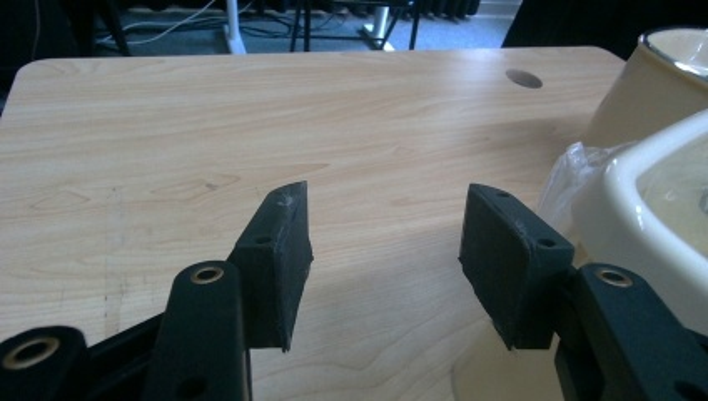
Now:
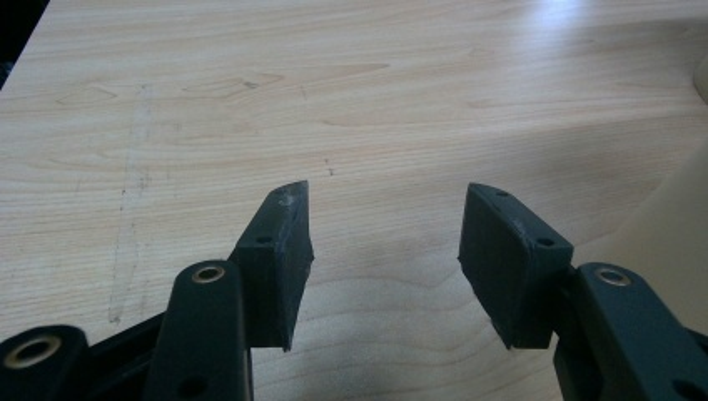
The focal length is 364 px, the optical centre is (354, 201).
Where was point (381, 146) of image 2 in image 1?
[323, 244]
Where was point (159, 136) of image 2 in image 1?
[133, 241]
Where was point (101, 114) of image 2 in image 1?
[76, 219]
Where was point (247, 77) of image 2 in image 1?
[209, 178]
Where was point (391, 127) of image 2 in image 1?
[331, 226]
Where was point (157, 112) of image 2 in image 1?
[130, 217]
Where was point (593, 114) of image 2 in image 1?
hidden
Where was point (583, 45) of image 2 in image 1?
[482, 143]
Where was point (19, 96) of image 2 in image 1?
out of view
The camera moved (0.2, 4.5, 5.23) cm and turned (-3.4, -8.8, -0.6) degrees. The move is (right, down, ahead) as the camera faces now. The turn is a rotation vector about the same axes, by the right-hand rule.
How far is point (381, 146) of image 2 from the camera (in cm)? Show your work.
Same point in image 1: (323, 244)
Lens distortion: small
With the camera's turn undone = (323, 244) rotated by (3.4, 8.8, 0.6) degrees = (379, 222)
Disparity in y = 222 - 146 = 76 px
Pixels from centre = 222 - 201 = 21 px
Depth = (focal length · move down - pixels from centre · move ahead) / disparity = (364 · 4.5 - 21 · 5.23) / 76 = (1638 - 109.83) / 76 = 1528.17 / 76 = 20.1 cm
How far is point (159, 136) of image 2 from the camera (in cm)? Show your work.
Same point in image 1: (133, 241)
Lens distortion: small
With the camera's turn undone = (133, 241) rotated by (3.4, 8.8, 0.6) degrees = (204, 215)
Disparity in y = 215 - 136 = 79 px
Pixels from centre = 215 - 201 = 14 px
Depth = (focal length · move down - pixels from centre · move ahead) / disparity = (364 · 4.5 - 14 · 5.23) / 79 = (1638 - 73.22) / 79 = 1564.78 / 79 = 19.8 cm
